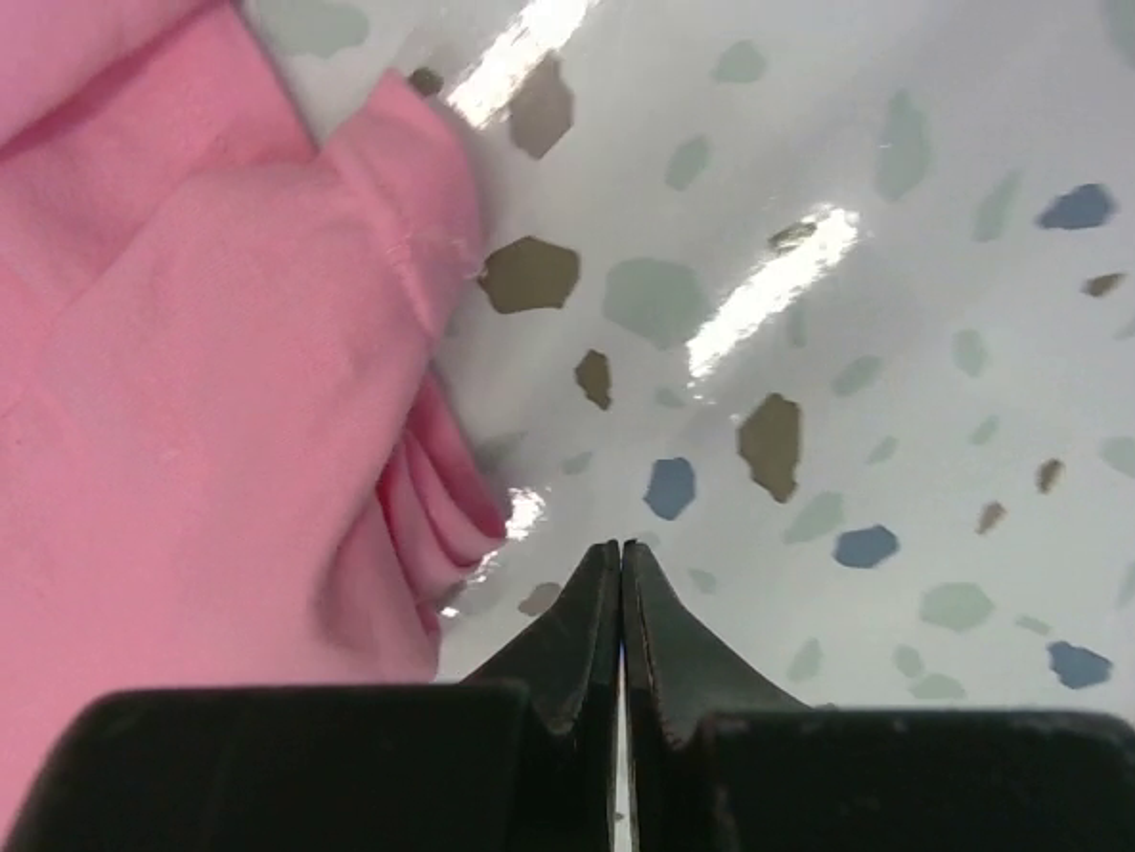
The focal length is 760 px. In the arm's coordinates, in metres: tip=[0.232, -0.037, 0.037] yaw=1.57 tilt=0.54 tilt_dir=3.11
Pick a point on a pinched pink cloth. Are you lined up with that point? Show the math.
Pinched pink cloth: pixel (244, 498)
Going straight down, the gripper lands at: (619, 505)
Error right in the image: about -0.082 m
Error up in the image: about 0.006 m
Image right, in the arm's axes = (cos(yaw), sin(yaw)) = (cos(1.57), sin(1.57)) = (0.001, 1.000)
Image up, in the arm's axes = (-sin(yaw), cos(yaw)) = (-1.000, 0.001)
Move = error right * image right + error up * image up = -0.082 * (0.001, 1.000) + 0.006 * (-1.000, 0.001) = (-0.006, -0.082) m
Target = tip + move = (0.232, -0.037) + (-0.006, -0.082) = (0.226, -0.119) m
Distance to move = sqrt((-0.006)^2 + (-0.082)^2) = 0.082 m
Lined up (within 0.02 m)? 0.082 >= 0.02, so no
